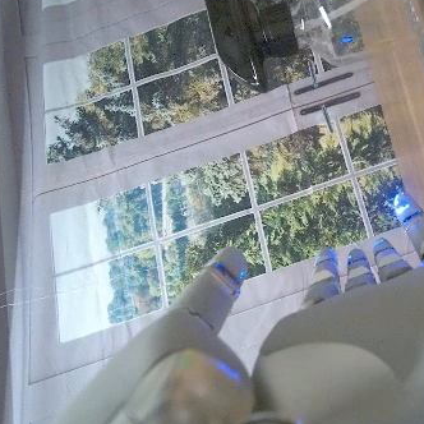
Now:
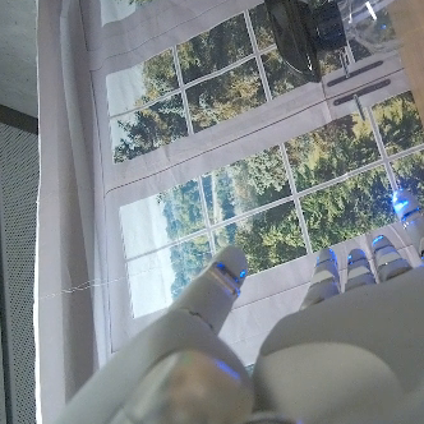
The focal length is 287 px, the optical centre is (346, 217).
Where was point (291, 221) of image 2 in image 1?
[250, 236]
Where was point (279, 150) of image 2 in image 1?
[239, 158]
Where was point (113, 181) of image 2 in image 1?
[44, 185]
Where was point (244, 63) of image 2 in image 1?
[205, 63]
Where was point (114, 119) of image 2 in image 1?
[50, 114]
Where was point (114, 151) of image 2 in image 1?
[48, 150]
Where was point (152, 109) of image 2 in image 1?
[97, 105]
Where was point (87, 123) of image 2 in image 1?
[17, 116]
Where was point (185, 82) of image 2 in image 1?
[138, 78]
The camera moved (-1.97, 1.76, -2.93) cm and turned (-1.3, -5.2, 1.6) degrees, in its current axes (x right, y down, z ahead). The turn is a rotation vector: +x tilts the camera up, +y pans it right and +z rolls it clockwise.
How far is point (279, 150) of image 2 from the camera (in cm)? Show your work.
Match in image 1: (239, 158)
Lens distortion: small, but non-square pixels can throw off triangulation
Estimated depth ≈ 61.9 cm
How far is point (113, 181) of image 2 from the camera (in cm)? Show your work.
Match in image 1: (44, 185)
Lens distortion: small
Without the rotation = (44, 185) rotated by (1.3, 5.2, -1.6) degrees = (93, 189)
Parallax in x = 93 − 113 = -20 px
Pixels from centre = 93 − 346 = -253 px
Depth = (focal length × move right − pixels from centre × move ahead) ÷ parallax = (287 × (-1.97) − (-253) × (-2.93)) ÷ (-20) = (-565.39 − 741.29) ÷ (-20) = -1306.68 ÷ (-20) = 65.3 cm
